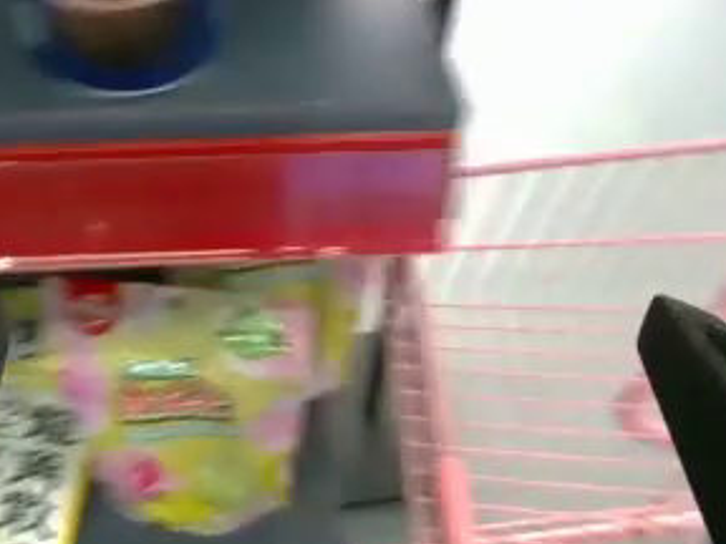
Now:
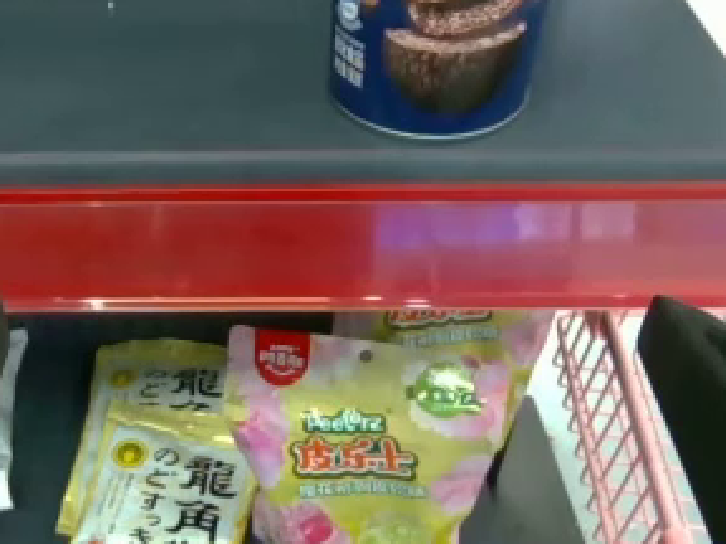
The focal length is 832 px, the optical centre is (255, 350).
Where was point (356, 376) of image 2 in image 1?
[167, 323]
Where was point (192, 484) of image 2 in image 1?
[36, 434]
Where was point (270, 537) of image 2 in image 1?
[104, 482]
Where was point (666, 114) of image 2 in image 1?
[350, 66]
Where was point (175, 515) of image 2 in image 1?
[14, 465]
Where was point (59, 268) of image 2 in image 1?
out of view
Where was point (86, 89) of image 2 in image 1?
out of view
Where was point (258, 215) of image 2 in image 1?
out of view
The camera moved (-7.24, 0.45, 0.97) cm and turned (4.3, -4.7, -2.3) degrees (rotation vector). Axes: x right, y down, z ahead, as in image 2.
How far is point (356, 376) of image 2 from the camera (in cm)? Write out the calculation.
Same point in image 1: (167, 323)
Lens distortion: small
With the camera's turn undone = (167, 323) rotated by (-4.3, 4.7, 2.3) degrees = (235, 383)
Shift in x = 235 - 356 = -121 px
Pixels from centre = 235 - 255 = -20 px
Depth = (focal length * move right - pixels from centre * move ahead) / shift = (832 * (-7.24) - (-20) * 0.97) / (-121) = (-6023.68 - (-19.4)) / (-121) = -6004.28 / (-121) = 49.6 cm
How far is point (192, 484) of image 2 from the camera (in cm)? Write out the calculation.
Same point in image 1: (36, 434)
Lens distortion: small
With the camera's turn undone = (36, 434) rotated by (-4.3, 4.7, 2.3) degrees = (101, 488)
Shift in x = 101 - 192 = -91 px
Pixels from centre = 101 - 255 = -154 px
Depth = (focal length * move right - pixels from centre * move ahead) / shift = (832 * (-7.24) - (-154) * 0.97) / (-91) = (-6023.68 - (-149.38)) / (-91) = -5874.3 / (-91) = 64.6 cm
